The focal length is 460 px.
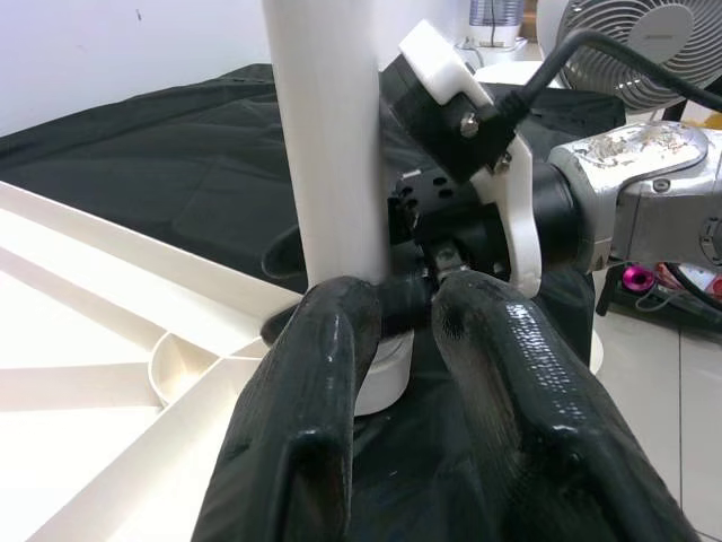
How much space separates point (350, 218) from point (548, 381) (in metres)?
0.117

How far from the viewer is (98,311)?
26.5cm

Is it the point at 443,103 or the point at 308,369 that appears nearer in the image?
the point at 308,369

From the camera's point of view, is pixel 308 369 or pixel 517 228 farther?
pixel 517 228

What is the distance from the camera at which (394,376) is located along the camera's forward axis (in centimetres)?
21.1

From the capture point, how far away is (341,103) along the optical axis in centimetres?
14.6

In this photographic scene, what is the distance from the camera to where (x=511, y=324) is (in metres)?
0.070

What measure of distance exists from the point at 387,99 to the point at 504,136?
4.1 cm

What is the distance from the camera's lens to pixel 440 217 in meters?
0.179

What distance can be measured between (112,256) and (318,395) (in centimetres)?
28.7

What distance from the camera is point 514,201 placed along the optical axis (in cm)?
16.8

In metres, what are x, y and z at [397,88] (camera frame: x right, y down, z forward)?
(0.010, -0.059, 0.150)

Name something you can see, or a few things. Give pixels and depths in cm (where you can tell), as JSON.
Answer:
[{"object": "fan", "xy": [633, 46]}, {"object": "leg", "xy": [326, 137], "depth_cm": 15.1}]

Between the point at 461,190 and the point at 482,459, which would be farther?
the point at 461,190

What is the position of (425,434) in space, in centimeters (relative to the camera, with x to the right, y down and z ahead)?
(2.9, 8.0, 22.4)

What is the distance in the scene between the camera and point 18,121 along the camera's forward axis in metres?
0.537

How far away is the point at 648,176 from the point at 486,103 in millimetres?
82

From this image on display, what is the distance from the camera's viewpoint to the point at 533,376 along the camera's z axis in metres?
0.062
